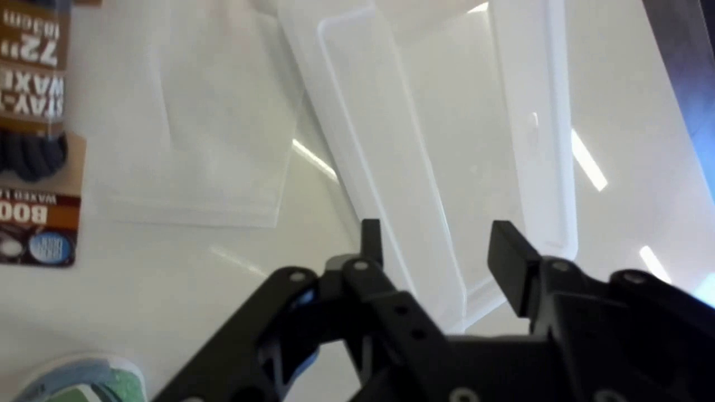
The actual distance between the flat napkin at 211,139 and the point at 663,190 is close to 0.410 metres.
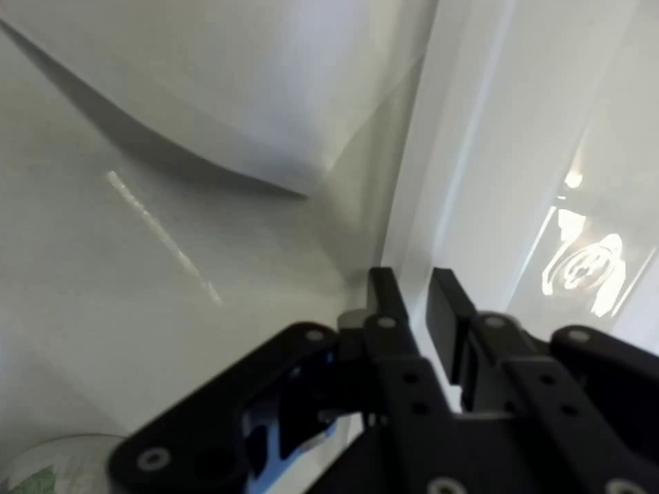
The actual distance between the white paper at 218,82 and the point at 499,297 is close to 0.138 metres.
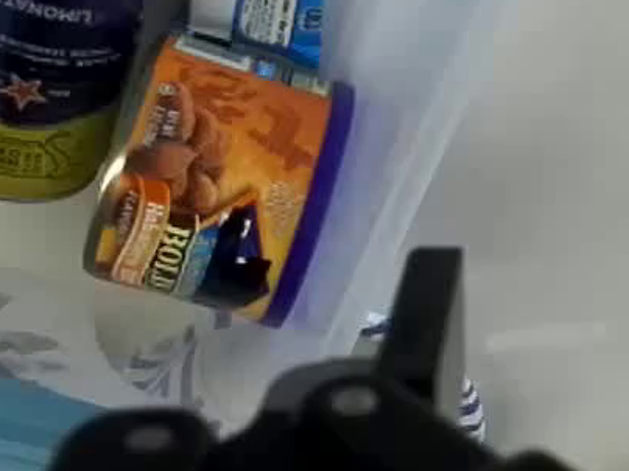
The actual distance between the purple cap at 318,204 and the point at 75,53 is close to 0.084 metres.
